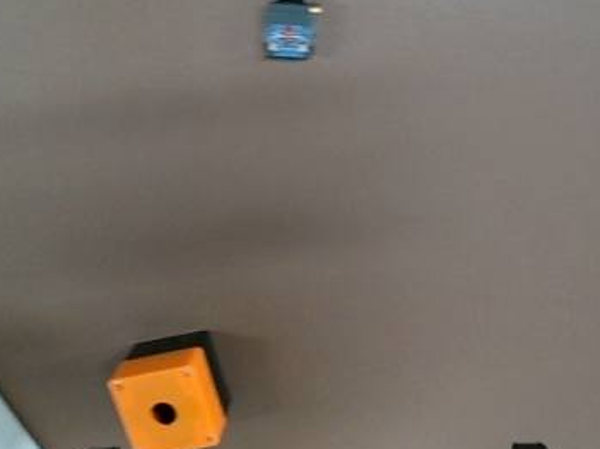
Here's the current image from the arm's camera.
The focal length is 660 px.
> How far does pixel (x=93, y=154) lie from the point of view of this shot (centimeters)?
56.1 centimeters
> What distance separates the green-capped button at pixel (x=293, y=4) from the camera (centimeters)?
48.5 centimeters
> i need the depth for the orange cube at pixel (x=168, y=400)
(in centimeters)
55.6 centimeters
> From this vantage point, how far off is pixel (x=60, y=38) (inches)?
21.0 inches
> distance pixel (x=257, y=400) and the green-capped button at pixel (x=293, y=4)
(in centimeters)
35.6 centimeters
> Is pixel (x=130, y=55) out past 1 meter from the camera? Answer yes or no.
No
